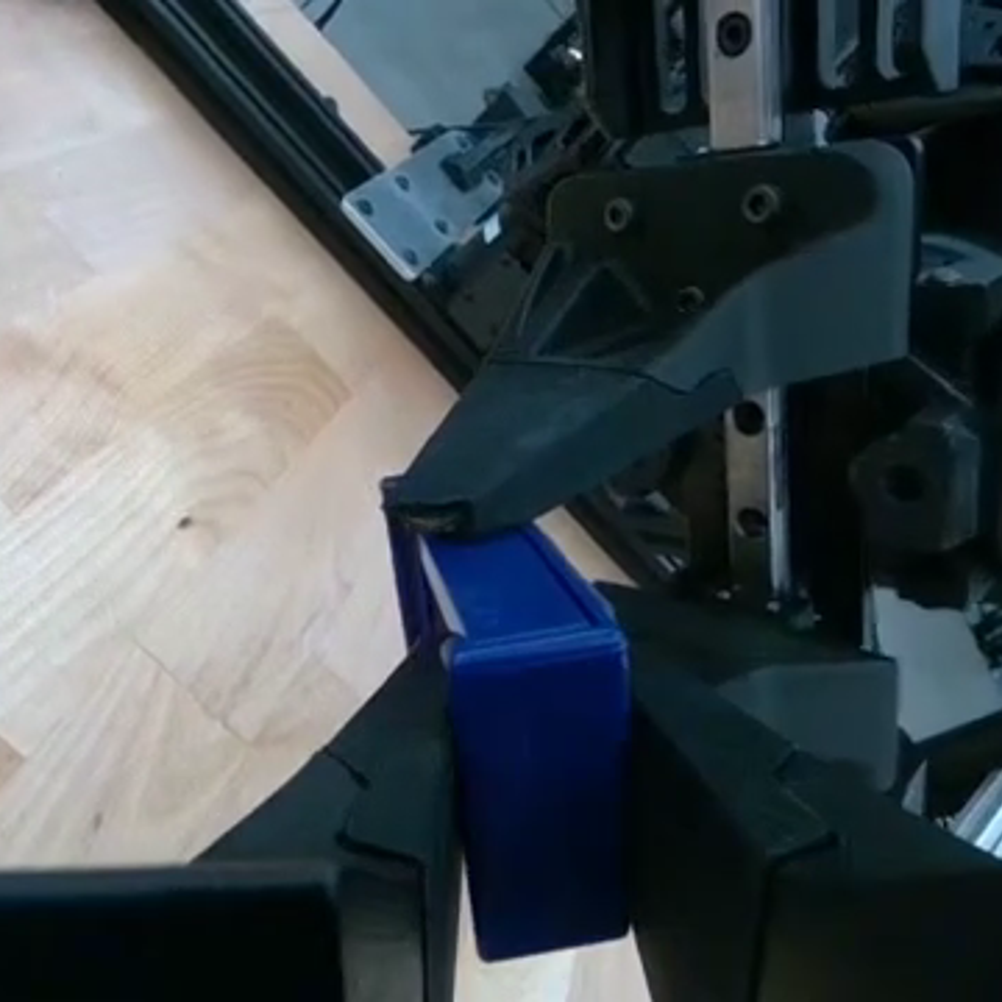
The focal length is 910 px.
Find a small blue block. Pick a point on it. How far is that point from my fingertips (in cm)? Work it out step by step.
Where the fingertips would meet: at (522, 668), depth ~ 11.0 cm
Small blue block: at (496, 594), depth ~ 9.3 cm
Ahead = object depth - fingertip depth = 9.3 - 11.0 = -1.7 cm
Right of the fingertips ~ -0.4 cm
Down from the fingertips ~ -1.0 cm
Total distance = sqrt(ahead**2 + right**2 + down**2) = sqrt((-1.7)**2 + (-0.4)**2 + (-1.0)**2) = 2.0 cm
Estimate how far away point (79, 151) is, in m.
0.343
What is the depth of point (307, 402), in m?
0.362
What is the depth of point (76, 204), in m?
0.327
